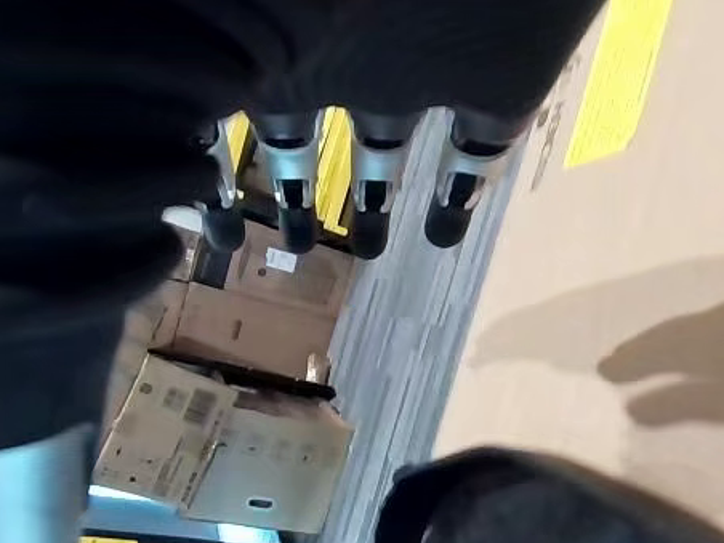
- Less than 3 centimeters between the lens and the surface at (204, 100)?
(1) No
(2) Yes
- (1) No
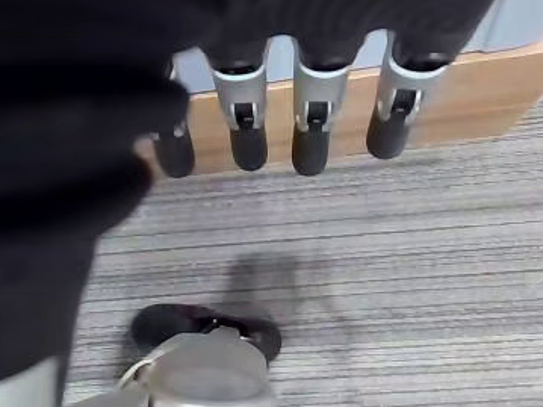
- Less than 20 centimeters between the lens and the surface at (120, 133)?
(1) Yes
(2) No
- (1) Yes
